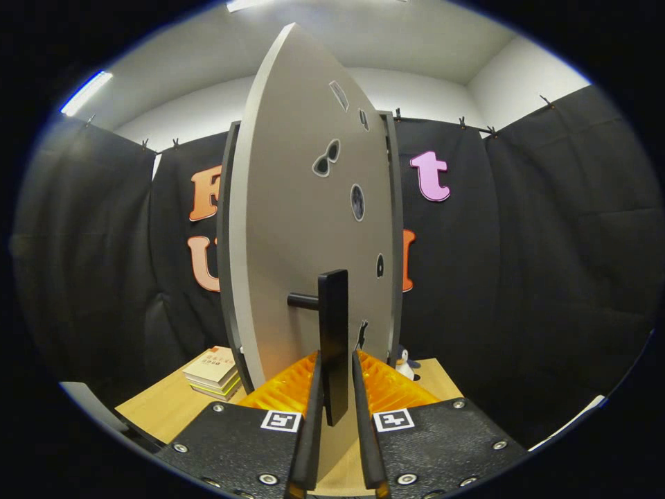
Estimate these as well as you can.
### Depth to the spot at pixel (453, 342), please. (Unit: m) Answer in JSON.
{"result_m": 0.921}

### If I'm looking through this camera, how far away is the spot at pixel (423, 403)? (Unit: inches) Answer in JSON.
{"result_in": 2.7}

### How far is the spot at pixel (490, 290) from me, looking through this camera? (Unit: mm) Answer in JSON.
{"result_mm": 907}

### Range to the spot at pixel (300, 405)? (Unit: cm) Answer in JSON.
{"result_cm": 7.7}

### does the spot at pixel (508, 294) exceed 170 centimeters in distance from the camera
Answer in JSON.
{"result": false}

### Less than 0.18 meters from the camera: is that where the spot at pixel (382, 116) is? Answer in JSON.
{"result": false}

